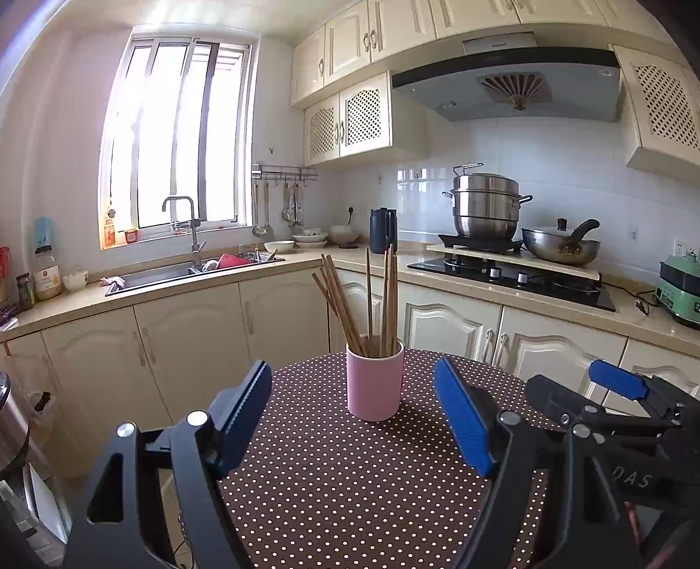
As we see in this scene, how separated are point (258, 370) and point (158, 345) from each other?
980 millimetres

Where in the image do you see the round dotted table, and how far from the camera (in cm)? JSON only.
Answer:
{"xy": [350, 496], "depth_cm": 23.9}

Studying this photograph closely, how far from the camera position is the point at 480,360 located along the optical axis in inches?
31.01

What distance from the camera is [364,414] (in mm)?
370

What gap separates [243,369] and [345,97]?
1557 millimetres

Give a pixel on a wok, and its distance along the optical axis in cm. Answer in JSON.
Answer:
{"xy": [561, 247], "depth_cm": 65.6}

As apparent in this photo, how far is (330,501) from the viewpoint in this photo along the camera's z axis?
0.232 metres

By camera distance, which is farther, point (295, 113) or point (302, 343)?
point (295, 113)

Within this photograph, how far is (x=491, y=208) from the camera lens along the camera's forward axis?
34.50 inches

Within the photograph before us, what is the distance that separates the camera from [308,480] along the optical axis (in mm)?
261

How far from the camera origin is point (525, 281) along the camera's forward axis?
0.736 meters

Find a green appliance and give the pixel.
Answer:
(679, 289)

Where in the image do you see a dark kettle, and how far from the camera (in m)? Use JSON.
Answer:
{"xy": [382, 229], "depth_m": 1.343}

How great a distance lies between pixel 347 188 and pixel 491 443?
1.989m

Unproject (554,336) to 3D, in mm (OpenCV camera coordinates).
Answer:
(574, 141, 592)

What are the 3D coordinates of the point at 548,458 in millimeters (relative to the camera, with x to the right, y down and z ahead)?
(62, 54, 54)

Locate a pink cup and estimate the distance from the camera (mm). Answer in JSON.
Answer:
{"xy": [375, 383], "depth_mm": 353}

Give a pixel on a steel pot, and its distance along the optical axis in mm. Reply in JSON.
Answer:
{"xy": [486, 210], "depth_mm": 886}

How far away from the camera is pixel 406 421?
1.197 ft

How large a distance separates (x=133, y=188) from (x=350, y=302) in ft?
4.555

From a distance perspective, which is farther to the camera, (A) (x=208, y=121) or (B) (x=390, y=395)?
(A) (x=208, y=121)

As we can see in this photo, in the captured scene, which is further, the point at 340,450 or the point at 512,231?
the point at 512,231

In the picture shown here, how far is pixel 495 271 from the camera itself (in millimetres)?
805
